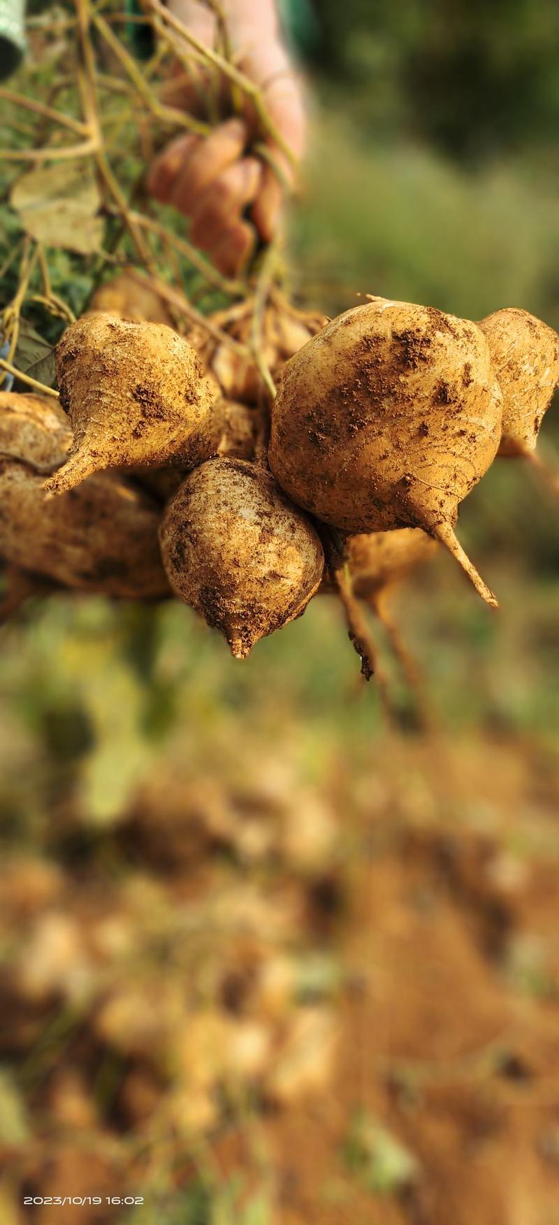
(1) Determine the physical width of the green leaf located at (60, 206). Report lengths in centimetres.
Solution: Roughly 5.0 centimetres.
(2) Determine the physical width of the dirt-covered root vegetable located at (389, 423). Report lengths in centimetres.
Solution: Roughly 8.1 centimetres.
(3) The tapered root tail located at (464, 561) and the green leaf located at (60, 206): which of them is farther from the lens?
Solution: The green leaf.
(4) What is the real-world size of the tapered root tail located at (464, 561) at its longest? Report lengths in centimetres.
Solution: Roughly 3.6 centimetres.
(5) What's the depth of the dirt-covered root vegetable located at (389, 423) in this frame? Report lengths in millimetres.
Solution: Roughly 349 millimetres.
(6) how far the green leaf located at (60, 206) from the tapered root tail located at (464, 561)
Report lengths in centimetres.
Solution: Roughly 27.2 centimetres.
